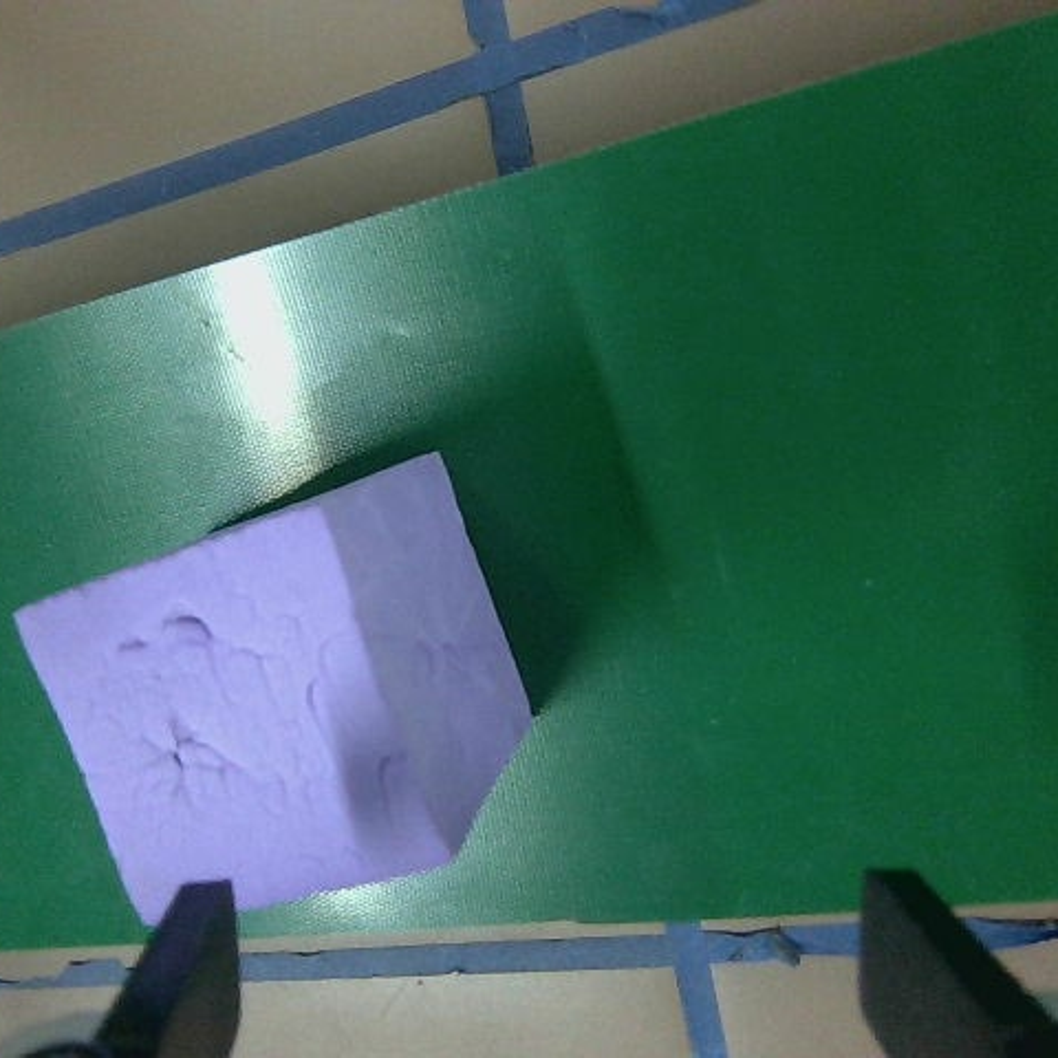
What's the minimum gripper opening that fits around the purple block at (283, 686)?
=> About 8.3 cm.
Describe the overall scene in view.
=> A purple block with a creased, dented surface sits on a long green board or mat. The board lies on a tan surface marked with strips of blue tape, and a bright reflection shines on its left part. Two dark gripper fingers show at the bottom corners.
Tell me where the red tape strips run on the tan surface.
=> The tape strips are blue, not red, and they run along the top and bottom of the view, with short pieces crossing them.
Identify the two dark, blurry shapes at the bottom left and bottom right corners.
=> They appear to be the fingers of the gripper that the camera is mounted on.
